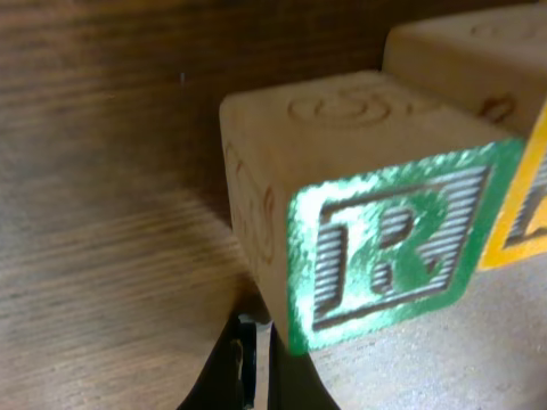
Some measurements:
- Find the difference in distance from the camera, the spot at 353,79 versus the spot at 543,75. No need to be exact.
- Measured from the camera, the spot at 353,79 sits behind the spot at 543,75 by 21 mm.
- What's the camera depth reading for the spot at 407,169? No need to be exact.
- From the viewpoint of this photo, the spot at 407,169 is 41 mm away.
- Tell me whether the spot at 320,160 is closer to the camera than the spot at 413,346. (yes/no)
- Yes
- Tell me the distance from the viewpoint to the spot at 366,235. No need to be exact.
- From the viewpoint of this photo, the spot at 366,235 is 44 mm away.
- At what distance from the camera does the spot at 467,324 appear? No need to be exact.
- The distance from the camera to the spot at 467,324 is 142 mm.
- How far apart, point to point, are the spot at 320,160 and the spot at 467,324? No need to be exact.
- The spot at 467,324 lies at a distance from the spot at 320,160 of about 130 mm.
